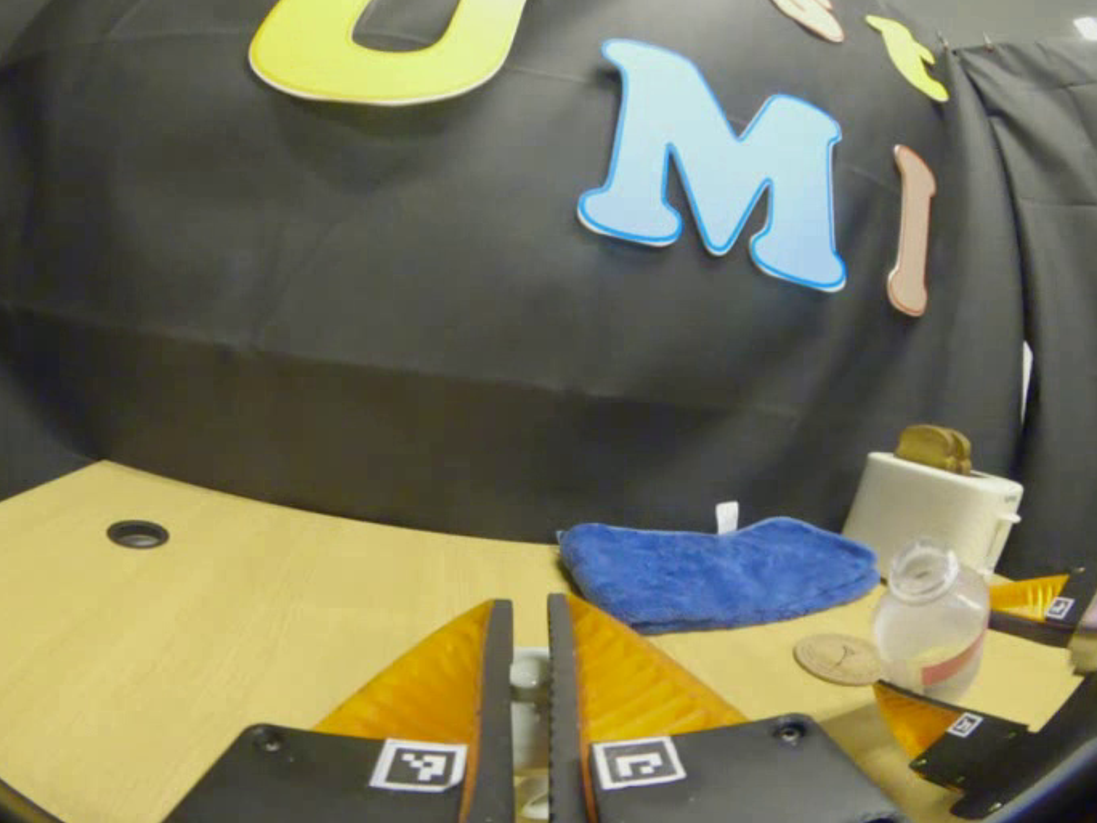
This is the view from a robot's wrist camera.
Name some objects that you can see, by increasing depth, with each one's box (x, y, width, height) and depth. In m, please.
- round wooden coaster: [794, 634, 88, 51]; 0.309 m
- blue towel: [558, 517, 319, 117]; 0.471 m
- blue letter M: [577, 39, 268, 253]; 0.532 m

